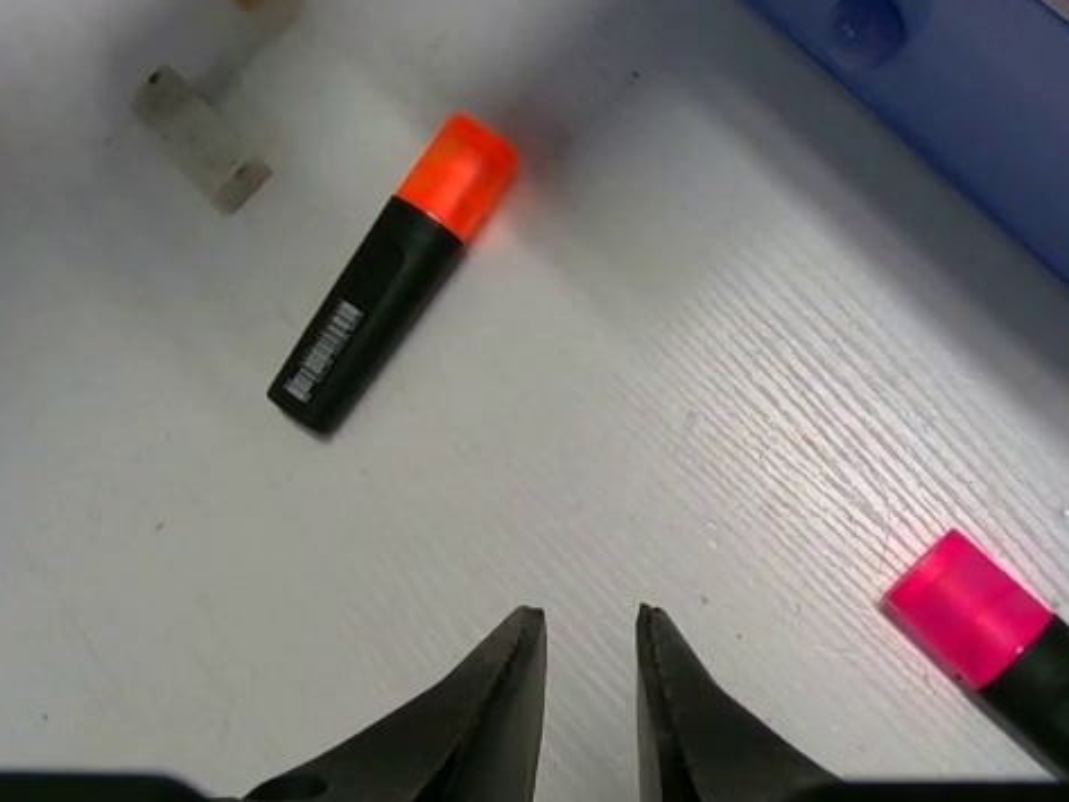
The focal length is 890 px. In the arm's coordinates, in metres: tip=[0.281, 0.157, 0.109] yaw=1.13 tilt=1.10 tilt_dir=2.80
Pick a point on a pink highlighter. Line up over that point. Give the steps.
Pink highlighter: at (1022, 654)
Spot straight below the gripper: (669, 662)
Error right in the image ≈ 0.088 m
Error up in the image ≈ 0.001 m
Image right, in the arm's axes = (cos(yaw), sin(yaw)) = (cos(1.13), sin(1.13)) = (0.427, 0.904)
Image up, in the arm's axes = (-sin(yaw), cos(yaw)) = (-0.904, 0.427)
Move = error right × image right + error up × image up = 0.088 × (0.427, 0.904) + 0.001 × (-0.904, 0.427) = (0.037, 0.080) m
Target = tip + move = (0.281, 0.157) + (0.037, 0.080) = (0.318, 0.237) m
Distance to move = √(0.037² + 0.080²) = 0.088 m
Lined up before moving (within 0.02 m)? 0.088 ≥ 0.02, so no
